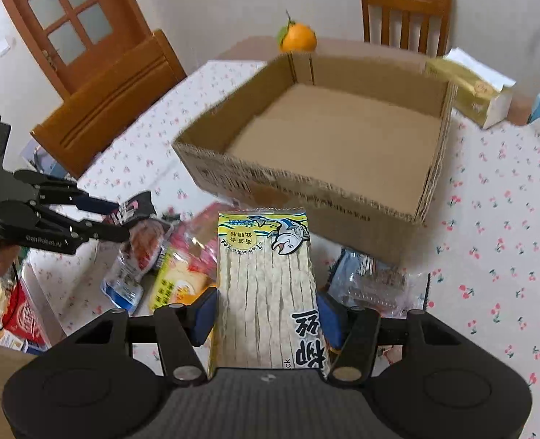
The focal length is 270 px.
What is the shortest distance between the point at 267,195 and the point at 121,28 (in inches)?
82.56

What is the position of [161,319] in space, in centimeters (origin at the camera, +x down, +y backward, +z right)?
(3.4, -8.2, -3.7)

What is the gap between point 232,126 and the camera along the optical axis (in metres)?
0.339

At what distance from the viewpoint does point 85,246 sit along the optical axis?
331mm

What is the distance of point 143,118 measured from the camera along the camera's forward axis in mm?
493

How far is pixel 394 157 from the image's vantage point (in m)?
0.281

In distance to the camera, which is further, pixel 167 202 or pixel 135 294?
pixel 167 202

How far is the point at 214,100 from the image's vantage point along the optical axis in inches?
18.04

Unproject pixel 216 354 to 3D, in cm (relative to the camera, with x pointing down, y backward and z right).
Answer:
(6.4, -11.5, -2.6)

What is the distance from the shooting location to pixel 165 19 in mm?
1470

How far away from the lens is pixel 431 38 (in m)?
0.780

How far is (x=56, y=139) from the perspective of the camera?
41.7cm

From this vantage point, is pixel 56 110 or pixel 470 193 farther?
pixel 56 110

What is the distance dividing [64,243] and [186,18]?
1.901 metres

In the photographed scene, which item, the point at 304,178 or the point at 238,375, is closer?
the point at 238,375

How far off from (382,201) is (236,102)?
21.9 cm

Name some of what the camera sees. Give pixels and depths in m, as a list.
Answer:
- long fish snack pack [268, 292]: 0.135 m
- open cardboard box [332, 143]: 0.312 m

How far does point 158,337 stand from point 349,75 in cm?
40.2
